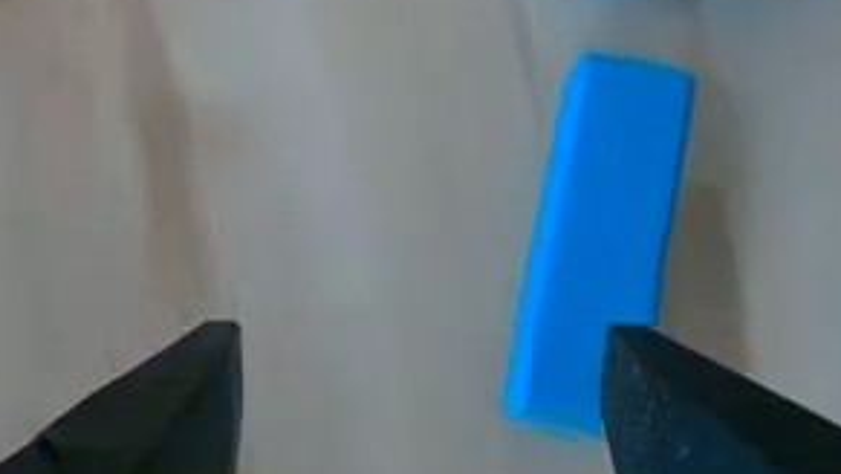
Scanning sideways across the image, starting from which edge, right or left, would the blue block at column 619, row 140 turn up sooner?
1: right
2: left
1
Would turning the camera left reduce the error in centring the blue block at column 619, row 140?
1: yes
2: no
2
